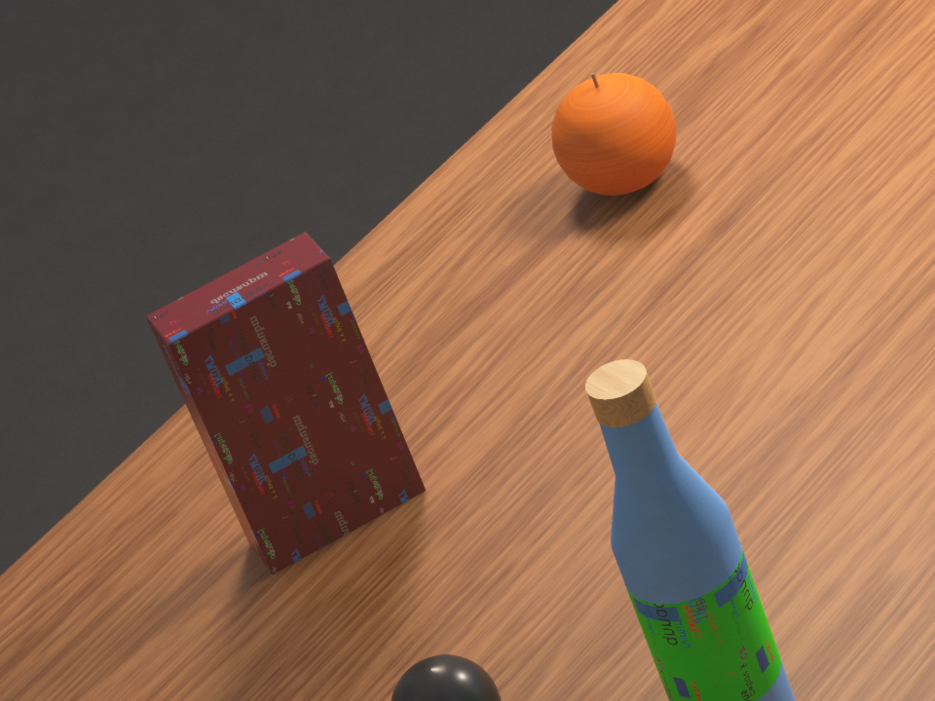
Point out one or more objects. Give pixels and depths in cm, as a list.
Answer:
- box (287, 401): 192.3 cm

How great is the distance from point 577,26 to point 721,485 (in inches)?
85.45

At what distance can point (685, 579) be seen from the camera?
164.1cm

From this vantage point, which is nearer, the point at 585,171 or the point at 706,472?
the point at 706,472

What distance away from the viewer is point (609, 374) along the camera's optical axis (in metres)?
1.614

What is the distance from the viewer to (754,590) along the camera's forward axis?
1.677m

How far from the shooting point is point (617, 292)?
6.860ft

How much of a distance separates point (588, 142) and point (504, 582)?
35.7cm

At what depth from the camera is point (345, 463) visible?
6.419 ft

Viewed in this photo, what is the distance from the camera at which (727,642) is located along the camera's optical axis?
1666 millimetres

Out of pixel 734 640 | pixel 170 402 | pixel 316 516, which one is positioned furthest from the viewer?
pixel 170 402

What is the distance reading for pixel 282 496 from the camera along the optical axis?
6.392 ft

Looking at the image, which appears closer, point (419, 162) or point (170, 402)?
point (170, 402)

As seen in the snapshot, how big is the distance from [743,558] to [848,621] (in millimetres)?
134

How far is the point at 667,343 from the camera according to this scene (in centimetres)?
203.1

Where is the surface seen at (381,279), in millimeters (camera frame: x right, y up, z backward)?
(-55, 45, -2187)

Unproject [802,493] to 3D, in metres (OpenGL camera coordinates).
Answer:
(0.184, -0.078, -1.876)

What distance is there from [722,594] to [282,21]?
2694mm
